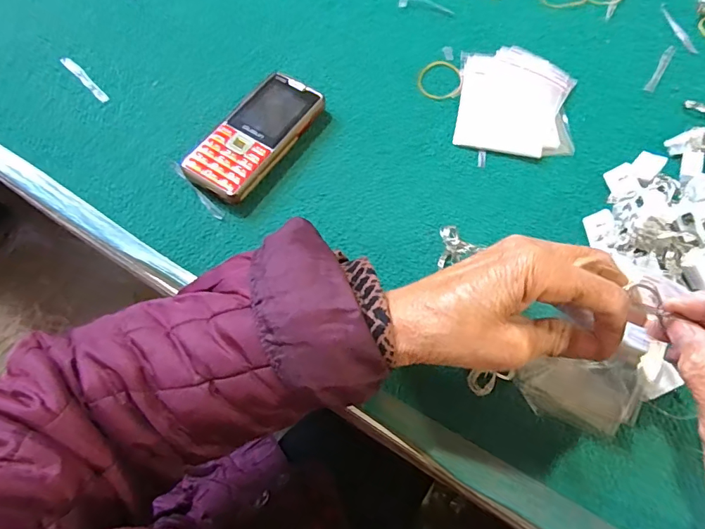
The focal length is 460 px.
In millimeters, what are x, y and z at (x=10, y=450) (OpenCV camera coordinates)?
(-161, 88, 216)

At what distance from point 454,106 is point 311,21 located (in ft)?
0.569

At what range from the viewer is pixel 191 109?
1.348 feet

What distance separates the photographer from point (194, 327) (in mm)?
265

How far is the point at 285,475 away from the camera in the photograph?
1.265ft

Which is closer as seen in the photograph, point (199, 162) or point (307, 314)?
point (307, 314)

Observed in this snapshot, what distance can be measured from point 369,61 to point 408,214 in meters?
0.173

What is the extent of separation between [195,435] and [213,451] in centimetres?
2.4

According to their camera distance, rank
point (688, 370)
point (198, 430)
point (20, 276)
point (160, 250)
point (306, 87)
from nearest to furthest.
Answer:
point (688, 370) → point (198, 430) → point (160, 250) → point (306, 87) → point (20, 276)

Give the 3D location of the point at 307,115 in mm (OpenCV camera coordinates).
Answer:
(-38, -125, 384)

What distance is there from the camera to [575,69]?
428mm

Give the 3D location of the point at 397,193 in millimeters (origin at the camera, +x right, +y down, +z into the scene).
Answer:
(36, -58, 373)

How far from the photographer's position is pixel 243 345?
0.248m

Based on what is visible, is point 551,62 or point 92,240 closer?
point 92,240

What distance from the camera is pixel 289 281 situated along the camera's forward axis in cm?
25.0

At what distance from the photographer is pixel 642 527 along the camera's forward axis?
0.274 meters

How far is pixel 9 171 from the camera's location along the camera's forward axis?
1.223 ft

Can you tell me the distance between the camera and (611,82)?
0.423 metres

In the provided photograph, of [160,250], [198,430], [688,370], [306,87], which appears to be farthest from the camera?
[306,87]

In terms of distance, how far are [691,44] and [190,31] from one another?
488mm

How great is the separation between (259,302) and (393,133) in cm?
21.8

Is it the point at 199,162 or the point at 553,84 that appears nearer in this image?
the point at 199,162

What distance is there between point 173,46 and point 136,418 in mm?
356
